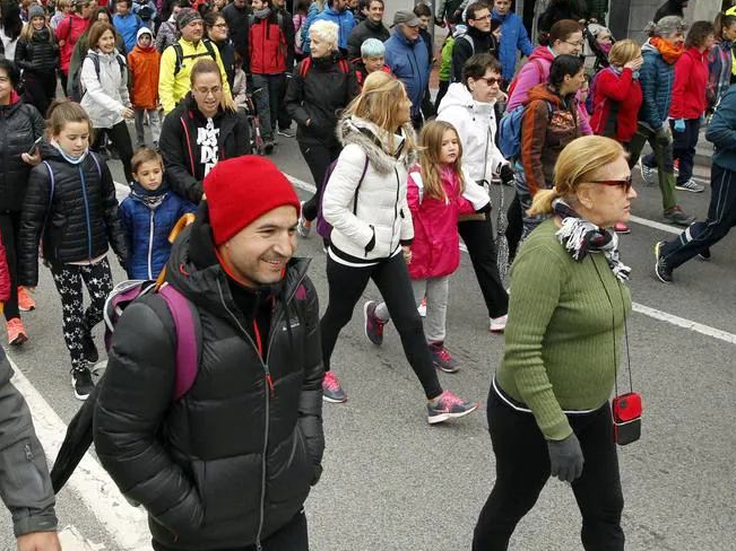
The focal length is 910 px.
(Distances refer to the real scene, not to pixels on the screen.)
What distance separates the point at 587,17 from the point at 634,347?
1116 centimetres

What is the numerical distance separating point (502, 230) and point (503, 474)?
147 inches

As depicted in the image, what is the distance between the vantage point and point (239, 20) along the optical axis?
12.6m

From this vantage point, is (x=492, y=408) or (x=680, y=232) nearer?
(x=492, y=408)

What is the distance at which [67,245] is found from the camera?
210 inches

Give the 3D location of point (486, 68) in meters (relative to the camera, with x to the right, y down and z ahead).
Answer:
(0.77, -1.35, 5.92)

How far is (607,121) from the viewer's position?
8.36m

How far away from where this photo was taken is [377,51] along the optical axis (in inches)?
313

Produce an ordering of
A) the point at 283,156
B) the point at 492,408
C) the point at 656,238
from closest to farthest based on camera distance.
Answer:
the point at 492,408, the point at 656,238, the point at 283,156

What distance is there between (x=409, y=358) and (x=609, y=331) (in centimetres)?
191

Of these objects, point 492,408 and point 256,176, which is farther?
point 492,408

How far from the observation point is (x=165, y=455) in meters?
2.51

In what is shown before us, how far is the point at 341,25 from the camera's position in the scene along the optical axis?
1288 cm

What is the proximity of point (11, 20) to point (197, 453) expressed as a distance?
540 inches

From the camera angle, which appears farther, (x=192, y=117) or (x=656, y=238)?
(x=656, y=238)

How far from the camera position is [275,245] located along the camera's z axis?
2459mm

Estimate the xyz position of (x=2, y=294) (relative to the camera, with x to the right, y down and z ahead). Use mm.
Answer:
(-2040, 103, 5032)

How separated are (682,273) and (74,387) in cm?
483

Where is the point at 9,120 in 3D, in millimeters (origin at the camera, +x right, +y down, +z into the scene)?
(-2308, -1002, 5750)

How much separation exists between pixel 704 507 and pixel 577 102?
3.29 meters

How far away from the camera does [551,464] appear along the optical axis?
3.17 meters

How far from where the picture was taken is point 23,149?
576 centimetres

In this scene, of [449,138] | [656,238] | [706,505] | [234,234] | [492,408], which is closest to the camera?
[234,234]
